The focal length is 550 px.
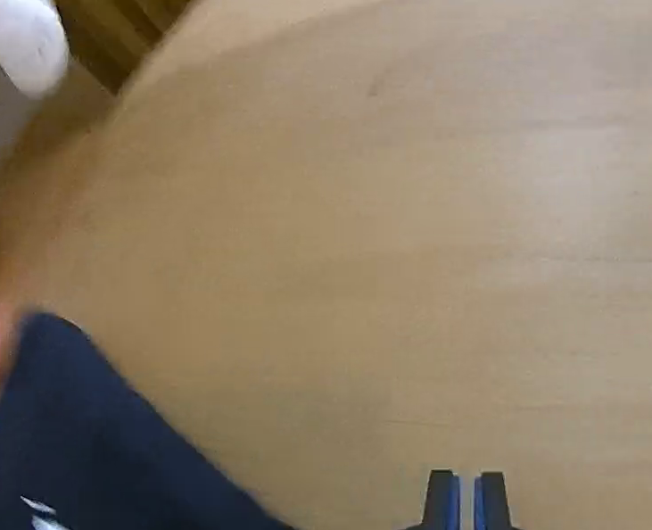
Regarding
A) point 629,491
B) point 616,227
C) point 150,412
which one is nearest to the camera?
point 629,491

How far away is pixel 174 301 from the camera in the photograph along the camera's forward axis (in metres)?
0.231

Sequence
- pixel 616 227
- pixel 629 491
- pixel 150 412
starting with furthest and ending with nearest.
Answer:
1. pixel 150 412
2. pixel 616 227
3. pixel 629 491

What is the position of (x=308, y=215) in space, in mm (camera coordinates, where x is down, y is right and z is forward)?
(-18, -7, 206)

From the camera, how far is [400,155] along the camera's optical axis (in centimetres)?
19.6

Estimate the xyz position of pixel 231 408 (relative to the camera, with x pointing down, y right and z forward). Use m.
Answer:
(0.046, -0.033, 0.178)

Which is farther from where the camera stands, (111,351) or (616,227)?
(111,351)

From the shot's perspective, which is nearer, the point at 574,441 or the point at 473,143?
the point at 574,441

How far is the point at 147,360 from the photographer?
0.730 ft

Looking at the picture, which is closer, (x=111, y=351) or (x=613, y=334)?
(x=613, y=334)

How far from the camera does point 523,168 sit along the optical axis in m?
0.161

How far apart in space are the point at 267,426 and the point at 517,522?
8.4 cm

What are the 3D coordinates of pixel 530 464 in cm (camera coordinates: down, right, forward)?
(4.5, 4.5, 11.2)

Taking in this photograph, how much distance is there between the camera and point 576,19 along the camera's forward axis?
0.625 ft

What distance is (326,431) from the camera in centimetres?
15.1

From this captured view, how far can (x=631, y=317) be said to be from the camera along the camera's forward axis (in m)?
0.116

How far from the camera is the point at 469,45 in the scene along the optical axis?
0.214 metres

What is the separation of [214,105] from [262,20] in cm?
9.6

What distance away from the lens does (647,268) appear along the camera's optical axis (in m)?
0.121

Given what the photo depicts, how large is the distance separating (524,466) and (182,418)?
0.413ft

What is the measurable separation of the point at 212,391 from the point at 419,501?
9.0 cm

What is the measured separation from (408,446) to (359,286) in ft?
0.184

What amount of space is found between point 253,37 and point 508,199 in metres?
0.268
